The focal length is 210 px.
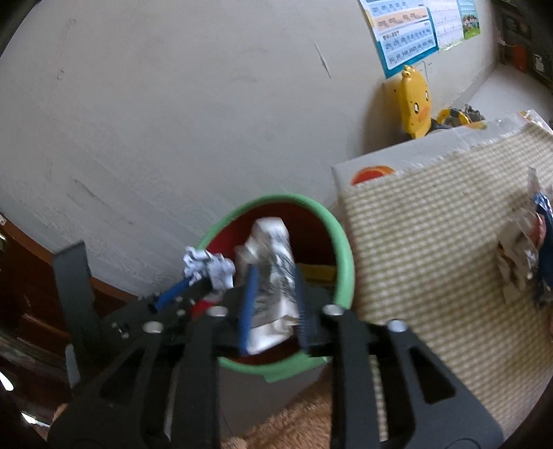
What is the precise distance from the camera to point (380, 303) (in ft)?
0.61

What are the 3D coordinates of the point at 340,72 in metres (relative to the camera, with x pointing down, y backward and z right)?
(-0.350, -0.410, 0.156)

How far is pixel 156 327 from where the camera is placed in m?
0.06

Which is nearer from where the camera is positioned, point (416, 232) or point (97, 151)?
point (416, 232)

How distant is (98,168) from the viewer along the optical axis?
0.32m

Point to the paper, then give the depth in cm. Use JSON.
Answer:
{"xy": [211, 268], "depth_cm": 20.5}

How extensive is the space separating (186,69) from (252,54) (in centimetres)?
13.0

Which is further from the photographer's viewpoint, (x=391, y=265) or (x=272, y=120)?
(x=272, y=120)

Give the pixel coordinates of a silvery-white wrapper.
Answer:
(273, 263)

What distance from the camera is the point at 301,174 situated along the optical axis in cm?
56.5

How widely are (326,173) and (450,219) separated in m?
0.44

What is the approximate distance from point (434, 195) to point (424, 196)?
0.57 inches

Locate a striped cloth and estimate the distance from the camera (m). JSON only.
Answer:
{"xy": [432, 242], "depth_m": 0.188}

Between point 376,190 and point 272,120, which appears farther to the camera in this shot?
point 272,120

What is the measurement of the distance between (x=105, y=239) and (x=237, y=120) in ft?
1.46

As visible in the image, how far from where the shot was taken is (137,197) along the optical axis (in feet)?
1.33

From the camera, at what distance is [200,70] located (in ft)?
1.01

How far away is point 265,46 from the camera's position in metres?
0.32

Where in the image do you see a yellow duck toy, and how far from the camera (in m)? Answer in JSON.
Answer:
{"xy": [415, 100], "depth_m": 0.445}

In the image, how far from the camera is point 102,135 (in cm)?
28.8

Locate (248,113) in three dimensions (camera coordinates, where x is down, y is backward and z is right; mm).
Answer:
(-215, -403, -56)
